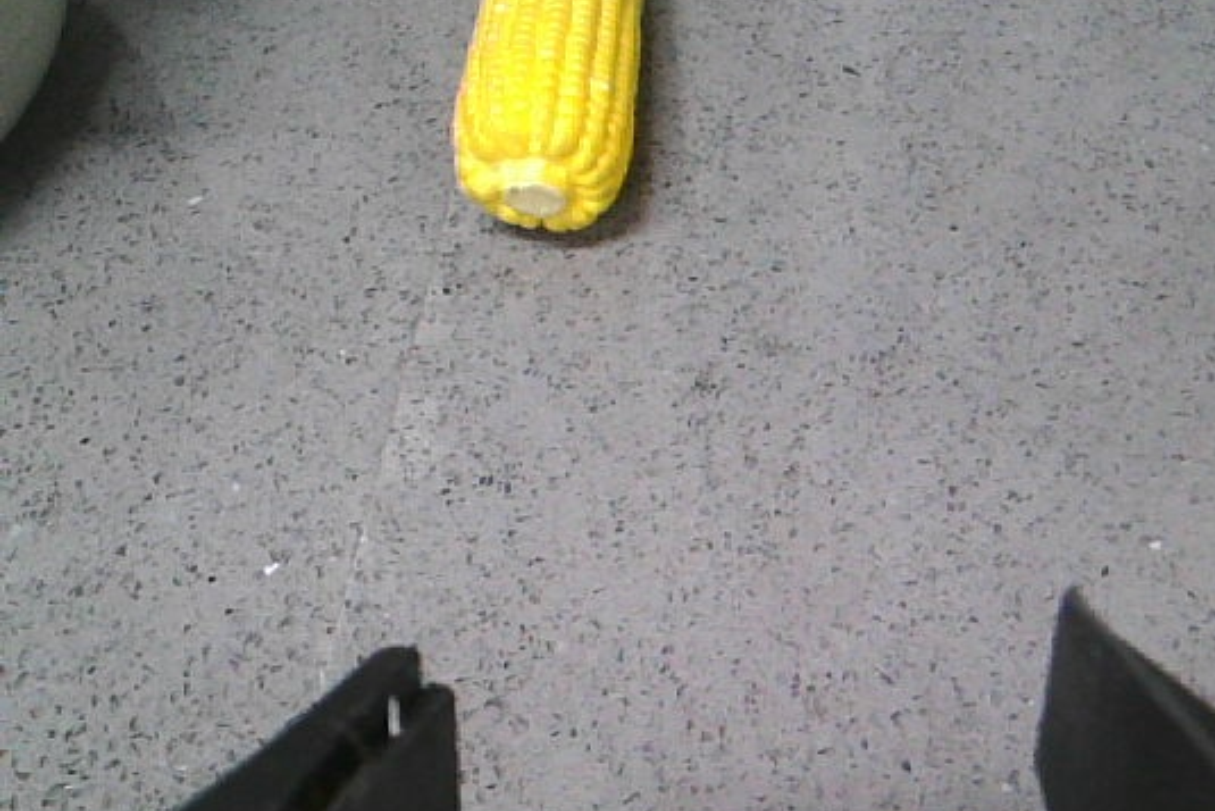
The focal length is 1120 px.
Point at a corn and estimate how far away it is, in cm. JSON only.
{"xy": [548, 89], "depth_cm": 31.1}
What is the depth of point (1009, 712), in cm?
25.9
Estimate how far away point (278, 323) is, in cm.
32.4
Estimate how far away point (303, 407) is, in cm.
30.8
